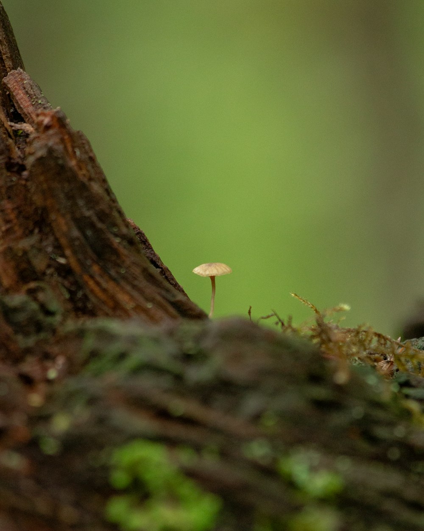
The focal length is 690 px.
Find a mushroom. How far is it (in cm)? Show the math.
Position in the image: (212, 274)
Endpoints: (211, 316), (212, 262)
Size in pixels = sqrt((212 - 211)**2 + (316 - 262)**2) = 54 px
Actual size ~ 1.6 cm
Depth = focal length * actual size / size in pixels = 690 * 1.6 / 54 = 20.4 cm
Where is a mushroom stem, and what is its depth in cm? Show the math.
Position in the image: (212, 296)
Endpoints: (211, 316), (213, 276)
Size in pixels = sqrt((213 - 211)**2 + (316 - 276)**2) = 40 px
Actual size ~ 1.1 cm
Depth = focal length * actual size / size in pixels = 690 * 1.1 / 40 = 19.0 cm
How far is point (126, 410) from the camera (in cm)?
11.2
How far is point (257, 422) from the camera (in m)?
0.113
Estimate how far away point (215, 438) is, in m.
0.112
